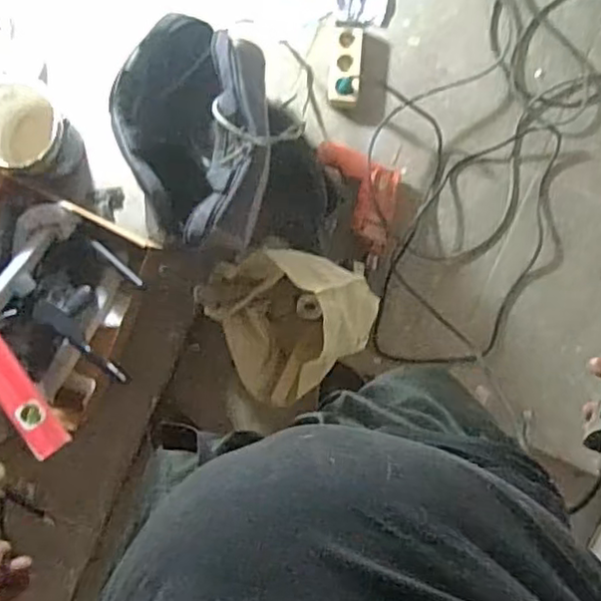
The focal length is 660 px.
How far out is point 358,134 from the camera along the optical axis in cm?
131.4

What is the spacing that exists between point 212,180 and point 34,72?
497 mm

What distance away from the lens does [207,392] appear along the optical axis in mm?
1366

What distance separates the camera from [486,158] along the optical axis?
130.7 centimetres

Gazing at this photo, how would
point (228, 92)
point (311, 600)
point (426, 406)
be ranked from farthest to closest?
point (228, 92) → point (426, 406) → point (311, 600)

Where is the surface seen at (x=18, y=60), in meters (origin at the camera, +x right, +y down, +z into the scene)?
(-0.545, -0.462, 1.281)

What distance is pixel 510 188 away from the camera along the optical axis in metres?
1.305

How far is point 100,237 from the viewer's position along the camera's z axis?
1216mm

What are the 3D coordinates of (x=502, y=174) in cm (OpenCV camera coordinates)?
(39.6, -24.5, 130.4)

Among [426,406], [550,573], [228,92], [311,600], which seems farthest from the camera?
[228,92]

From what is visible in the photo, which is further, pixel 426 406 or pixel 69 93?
pixel 69 93

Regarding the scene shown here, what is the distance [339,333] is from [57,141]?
59.4 cm

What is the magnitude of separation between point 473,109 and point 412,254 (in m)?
0.306

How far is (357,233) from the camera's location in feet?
4.204

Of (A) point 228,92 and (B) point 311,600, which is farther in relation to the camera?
(A) point 228,92

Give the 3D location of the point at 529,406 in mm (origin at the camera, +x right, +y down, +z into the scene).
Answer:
(453, 211, 1304)

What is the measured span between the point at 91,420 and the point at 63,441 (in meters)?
0.143

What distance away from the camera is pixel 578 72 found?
131.6cm

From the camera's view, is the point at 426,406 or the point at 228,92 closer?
the point at 426,406

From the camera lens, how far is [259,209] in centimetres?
113.9

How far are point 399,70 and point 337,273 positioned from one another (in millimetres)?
438

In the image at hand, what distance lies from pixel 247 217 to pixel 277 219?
0.109m

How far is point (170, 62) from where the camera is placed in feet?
3.559
